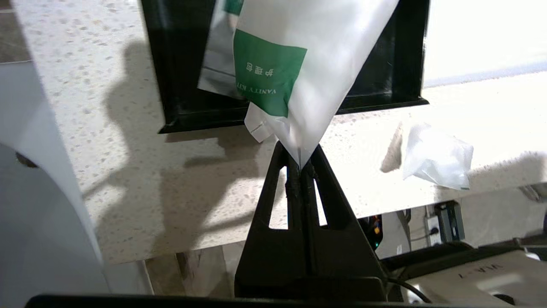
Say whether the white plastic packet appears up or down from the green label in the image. down
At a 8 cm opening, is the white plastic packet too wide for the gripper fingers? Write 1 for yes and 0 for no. 0
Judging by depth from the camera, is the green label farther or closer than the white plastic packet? closer
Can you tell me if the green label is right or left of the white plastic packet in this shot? left
